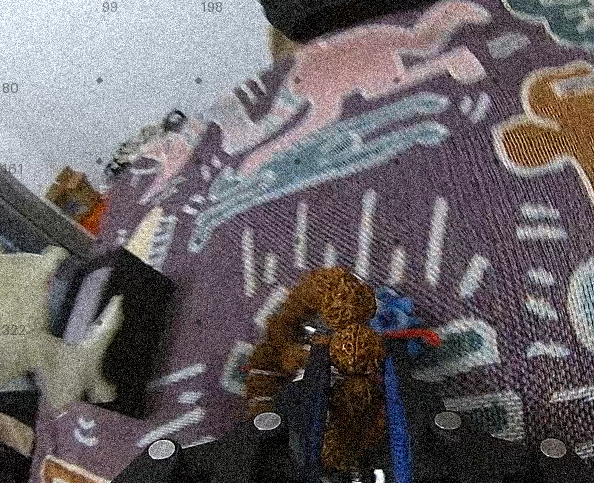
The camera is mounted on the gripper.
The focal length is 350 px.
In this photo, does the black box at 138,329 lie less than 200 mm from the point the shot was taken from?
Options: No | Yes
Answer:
No
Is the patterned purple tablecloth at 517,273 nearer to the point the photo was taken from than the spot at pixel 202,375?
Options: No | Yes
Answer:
Yes
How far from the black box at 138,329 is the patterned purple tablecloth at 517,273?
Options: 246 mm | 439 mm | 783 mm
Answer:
246 mm
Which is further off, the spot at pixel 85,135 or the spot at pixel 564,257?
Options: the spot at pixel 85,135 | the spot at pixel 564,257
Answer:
the spot at pixel 85,135
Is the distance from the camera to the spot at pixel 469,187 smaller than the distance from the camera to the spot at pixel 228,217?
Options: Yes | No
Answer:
Yes
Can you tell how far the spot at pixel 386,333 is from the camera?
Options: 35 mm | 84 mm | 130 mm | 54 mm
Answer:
130 mm
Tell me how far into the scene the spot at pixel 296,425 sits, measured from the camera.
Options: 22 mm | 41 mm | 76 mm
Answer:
76 mm
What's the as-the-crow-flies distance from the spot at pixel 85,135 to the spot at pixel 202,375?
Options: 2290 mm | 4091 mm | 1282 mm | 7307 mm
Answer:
2290 mm
